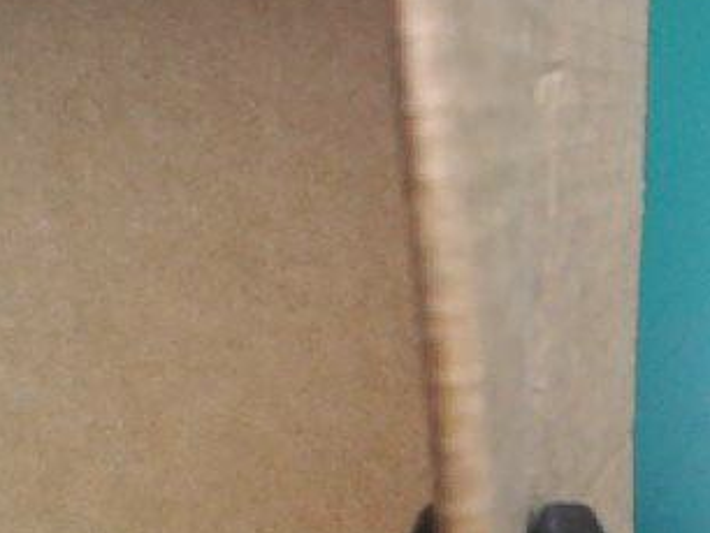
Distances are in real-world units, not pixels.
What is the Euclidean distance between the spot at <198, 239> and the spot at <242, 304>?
Roughly 1.2 cm.
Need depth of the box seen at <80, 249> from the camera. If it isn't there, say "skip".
Around 19.4 cm.
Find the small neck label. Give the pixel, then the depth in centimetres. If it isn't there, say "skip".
skip
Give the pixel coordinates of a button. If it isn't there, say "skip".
skip
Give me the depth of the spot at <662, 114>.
About 42.6 cm.
